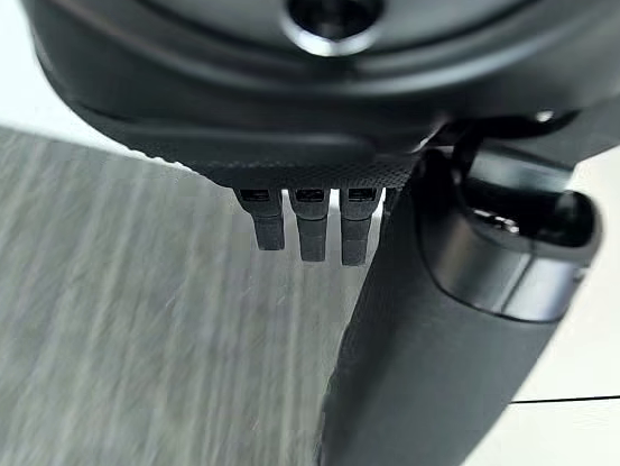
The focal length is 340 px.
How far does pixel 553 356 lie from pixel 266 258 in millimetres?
475

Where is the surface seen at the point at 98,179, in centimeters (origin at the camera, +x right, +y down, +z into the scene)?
(-36.0, -9.1, 61.6)

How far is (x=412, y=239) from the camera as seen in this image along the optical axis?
2.37 inches

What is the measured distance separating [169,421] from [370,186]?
537mm

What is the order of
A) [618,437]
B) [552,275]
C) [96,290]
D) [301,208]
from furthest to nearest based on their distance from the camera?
1. [96,290]
2. [618,437]
3. [301,208]
4. [552,275]

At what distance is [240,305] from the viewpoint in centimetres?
59.4

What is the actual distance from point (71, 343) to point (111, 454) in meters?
0.16

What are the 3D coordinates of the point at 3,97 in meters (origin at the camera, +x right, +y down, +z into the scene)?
(-0.430, -0.191, 0.516)

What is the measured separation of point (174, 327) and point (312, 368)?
238 mm

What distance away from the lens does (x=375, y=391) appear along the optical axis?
6.9 centimetres

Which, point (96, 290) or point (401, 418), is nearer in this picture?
point (401, 418)

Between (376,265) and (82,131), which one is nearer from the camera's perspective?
(376,265)

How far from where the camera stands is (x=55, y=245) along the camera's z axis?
21.77 inches

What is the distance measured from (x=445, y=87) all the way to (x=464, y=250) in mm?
25

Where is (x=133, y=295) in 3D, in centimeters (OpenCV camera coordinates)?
(-27.4, 9.9, 55.2)

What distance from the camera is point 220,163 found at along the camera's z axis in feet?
0.23

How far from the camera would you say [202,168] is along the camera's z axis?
0.09 m

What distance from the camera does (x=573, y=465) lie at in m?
0.36

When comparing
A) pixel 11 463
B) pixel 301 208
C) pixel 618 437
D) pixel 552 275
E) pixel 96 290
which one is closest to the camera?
pixel 552 275

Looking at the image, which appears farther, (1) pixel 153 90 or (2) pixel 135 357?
(2) pixel 135 357

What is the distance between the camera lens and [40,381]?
47.5 centimetres

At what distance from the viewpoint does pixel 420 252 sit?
0.06 m

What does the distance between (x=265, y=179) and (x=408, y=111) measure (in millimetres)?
50
